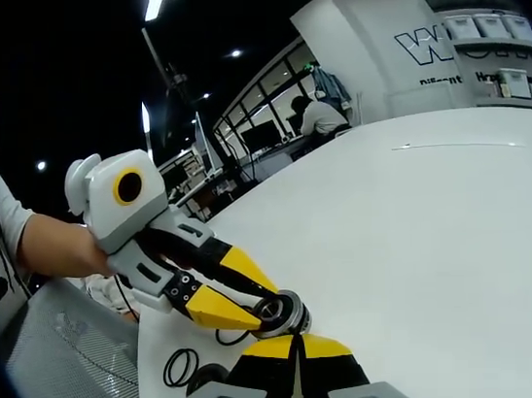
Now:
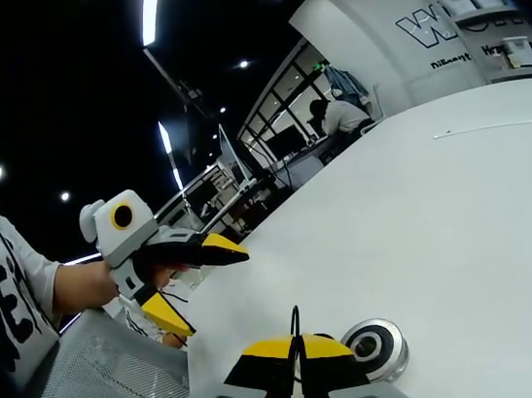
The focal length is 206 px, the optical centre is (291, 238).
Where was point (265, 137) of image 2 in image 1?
[242, 128]
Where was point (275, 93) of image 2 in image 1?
[261, 86]
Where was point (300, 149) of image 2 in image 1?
[274, 145]
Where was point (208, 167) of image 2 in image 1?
[182, 151]
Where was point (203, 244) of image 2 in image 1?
moved
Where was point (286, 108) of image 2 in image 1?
[268, 102]
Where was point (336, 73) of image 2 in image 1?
[323, 75]
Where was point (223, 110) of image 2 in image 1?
[206, 96]
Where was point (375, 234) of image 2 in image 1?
[310, 227]
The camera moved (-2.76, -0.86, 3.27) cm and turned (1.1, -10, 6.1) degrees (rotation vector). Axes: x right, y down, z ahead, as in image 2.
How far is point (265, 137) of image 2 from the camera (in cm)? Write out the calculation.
In image 1: (242, 128)
Lens distortion: too large to triangulate
Depth by eye: about 459.4 cm
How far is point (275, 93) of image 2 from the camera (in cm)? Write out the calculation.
In image 1: (261, 86)
Lens distortion: too large to triangulate
Depth by eye: about 348.5 cm
